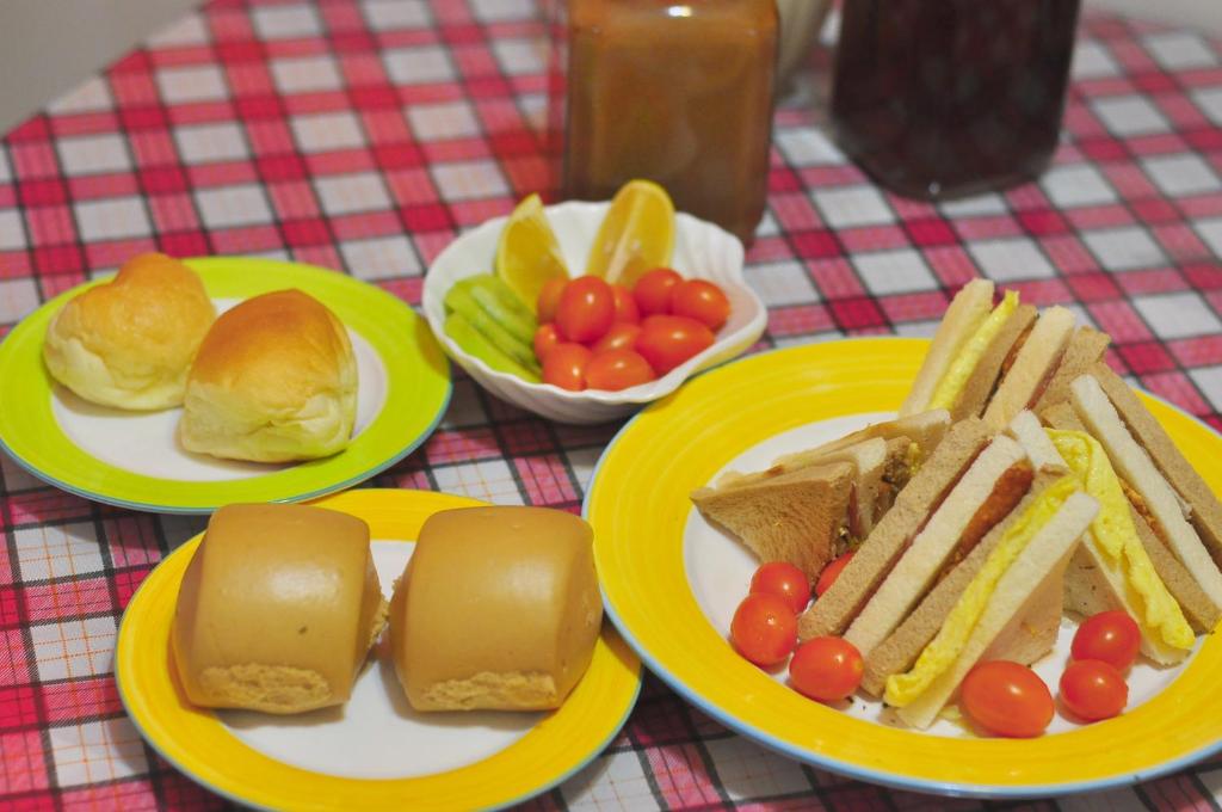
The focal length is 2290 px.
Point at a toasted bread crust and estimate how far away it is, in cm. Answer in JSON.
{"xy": [896, 530], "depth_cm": 79.7}
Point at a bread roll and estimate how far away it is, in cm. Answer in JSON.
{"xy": [276, 608], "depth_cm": 73.9}
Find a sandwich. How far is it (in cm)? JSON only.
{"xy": [821, 492], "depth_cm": 81.5}
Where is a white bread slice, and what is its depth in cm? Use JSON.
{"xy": [1012, 608], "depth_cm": 77.2}
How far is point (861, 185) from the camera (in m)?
1.117
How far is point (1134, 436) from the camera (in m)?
0.843
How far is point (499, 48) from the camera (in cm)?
122.9
